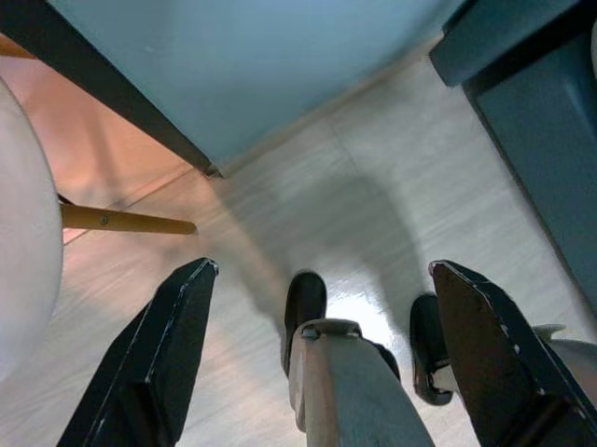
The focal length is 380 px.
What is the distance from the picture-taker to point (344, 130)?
647mm

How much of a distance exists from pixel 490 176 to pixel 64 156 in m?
0.715

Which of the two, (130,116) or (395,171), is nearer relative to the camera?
(130,116)

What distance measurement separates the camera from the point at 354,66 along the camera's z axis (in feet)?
1.648

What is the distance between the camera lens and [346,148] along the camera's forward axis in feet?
2.127

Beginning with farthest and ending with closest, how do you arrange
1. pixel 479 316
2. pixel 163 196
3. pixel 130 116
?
pixel 163 196
pixel 130 116
pixel 479 316

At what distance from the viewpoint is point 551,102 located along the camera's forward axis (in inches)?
19.15

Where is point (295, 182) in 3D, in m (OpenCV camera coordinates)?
(-0.008, -0.066, 0.643)

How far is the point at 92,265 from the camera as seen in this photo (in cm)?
61.8

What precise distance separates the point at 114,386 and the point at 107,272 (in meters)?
0.625

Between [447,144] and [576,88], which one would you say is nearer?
[576,88]

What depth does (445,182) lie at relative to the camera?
2.163ft

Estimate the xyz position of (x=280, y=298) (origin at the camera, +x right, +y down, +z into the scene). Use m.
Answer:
(-0.033, 0.130, 0.642)

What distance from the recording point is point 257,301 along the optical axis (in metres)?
0.639

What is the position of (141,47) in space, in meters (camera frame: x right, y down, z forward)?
(-0.092, -0.101, 0.219)

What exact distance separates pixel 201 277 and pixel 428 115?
644 millimetres

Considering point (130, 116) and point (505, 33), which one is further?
point (505, 33)

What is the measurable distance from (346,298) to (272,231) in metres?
0.170

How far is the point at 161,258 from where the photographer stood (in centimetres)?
62.7

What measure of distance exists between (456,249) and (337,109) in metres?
0.318

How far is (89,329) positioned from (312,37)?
56.4 cm

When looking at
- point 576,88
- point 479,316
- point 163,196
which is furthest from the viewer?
point 163,196

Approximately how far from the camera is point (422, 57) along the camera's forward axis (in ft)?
2.121
